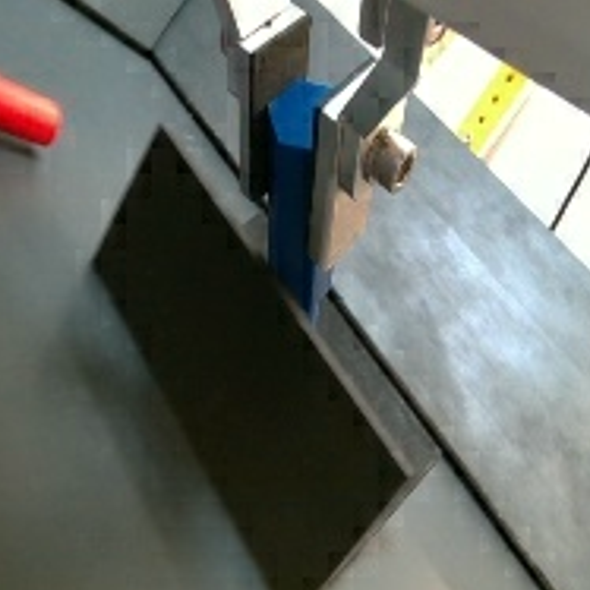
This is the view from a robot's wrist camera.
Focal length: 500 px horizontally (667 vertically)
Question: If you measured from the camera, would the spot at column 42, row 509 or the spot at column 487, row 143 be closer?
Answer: spot at column 42, row 509

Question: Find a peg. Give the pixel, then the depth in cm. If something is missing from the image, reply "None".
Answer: column 295, row 187, 14 cm

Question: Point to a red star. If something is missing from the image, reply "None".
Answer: None

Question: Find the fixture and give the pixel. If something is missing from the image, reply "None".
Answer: column 241, row 389

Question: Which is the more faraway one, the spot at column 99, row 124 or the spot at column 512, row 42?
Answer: spot at column 99, row 124

